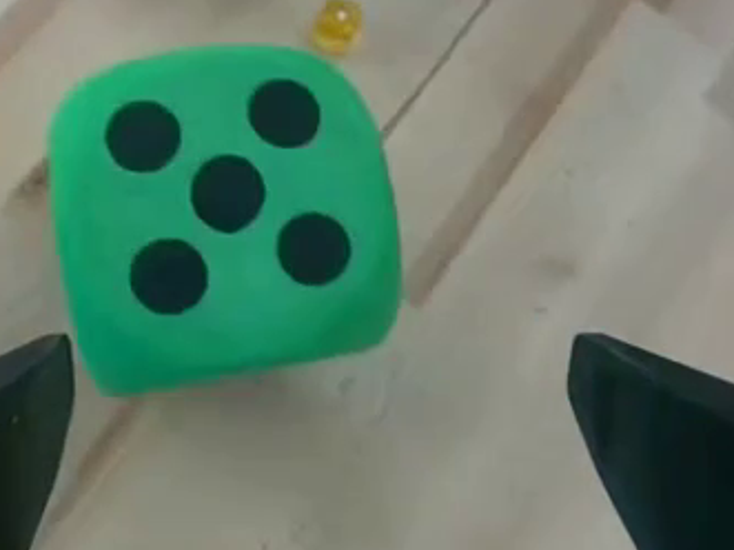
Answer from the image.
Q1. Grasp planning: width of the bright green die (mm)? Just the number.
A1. 76

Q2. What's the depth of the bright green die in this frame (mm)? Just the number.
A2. 161

